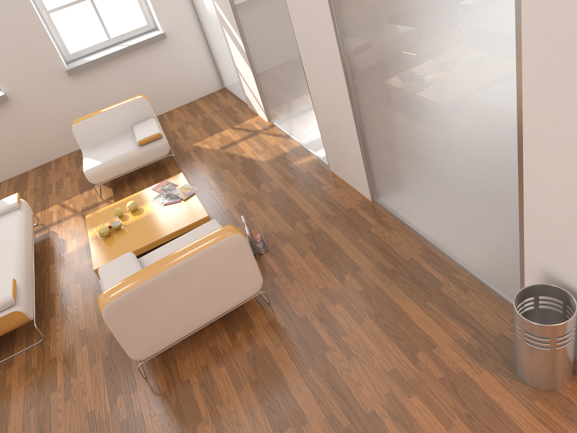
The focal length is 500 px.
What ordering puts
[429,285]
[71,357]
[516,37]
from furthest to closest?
[71,357] → [429,285] → [516,37]

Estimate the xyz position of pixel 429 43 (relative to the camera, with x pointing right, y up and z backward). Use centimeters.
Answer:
(67, 83, -239)

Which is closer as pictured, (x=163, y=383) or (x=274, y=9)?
(x=163, y=383)

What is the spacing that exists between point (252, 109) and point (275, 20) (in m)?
2.09

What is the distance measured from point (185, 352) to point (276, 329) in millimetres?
602

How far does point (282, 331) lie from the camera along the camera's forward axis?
10.1 ft

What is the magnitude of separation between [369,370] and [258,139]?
3326mm

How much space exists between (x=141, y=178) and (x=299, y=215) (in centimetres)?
224

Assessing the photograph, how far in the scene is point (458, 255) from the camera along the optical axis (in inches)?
121

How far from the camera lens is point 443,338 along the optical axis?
271 cm

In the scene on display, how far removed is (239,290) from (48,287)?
2058mm

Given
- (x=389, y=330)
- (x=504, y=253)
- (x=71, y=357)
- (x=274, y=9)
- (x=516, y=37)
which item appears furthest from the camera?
(x=274, y=9)

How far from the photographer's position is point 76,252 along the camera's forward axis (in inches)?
179

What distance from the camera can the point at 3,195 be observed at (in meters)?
6.16

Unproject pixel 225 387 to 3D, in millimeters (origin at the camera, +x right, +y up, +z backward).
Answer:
(-358, -972, -2850)

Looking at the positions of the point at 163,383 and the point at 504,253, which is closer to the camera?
the point at 504,253

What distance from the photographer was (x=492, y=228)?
2601 mm

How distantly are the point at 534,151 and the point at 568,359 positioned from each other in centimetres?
95

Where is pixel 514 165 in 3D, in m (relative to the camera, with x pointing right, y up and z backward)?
(1.01, 0.23, -2.22)

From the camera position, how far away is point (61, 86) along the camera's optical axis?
6.38 metres

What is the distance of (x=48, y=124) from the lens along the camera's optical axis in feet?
21.4

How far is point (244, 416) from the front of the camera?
2658mm

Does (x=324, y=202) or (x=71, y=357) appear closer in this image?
(x=71, y=357)
